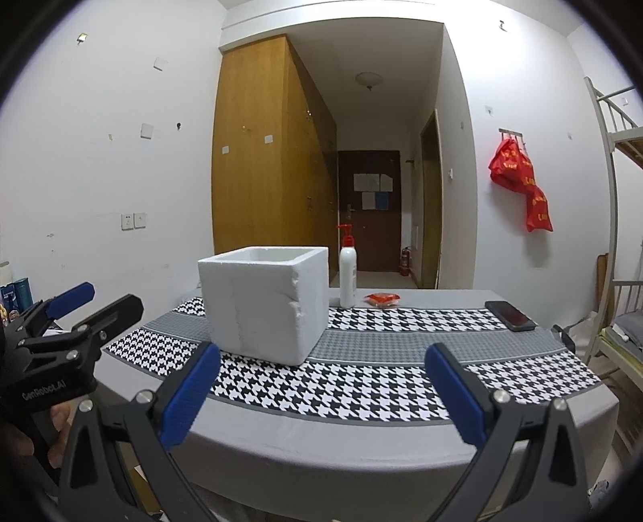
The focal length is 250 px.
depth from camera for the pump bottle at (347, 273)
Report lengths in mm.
569 millimeters
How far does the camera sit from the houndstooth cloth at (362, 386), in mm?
307 millimeters
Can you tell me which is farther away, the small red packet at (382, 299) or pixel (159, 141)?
Pixel (159, 141)
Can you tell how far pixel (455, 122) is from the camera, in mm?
1391 millimeters
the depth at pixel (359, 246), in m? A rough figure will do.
4.07 meters
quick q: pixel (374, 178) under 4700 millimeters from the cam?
Yes
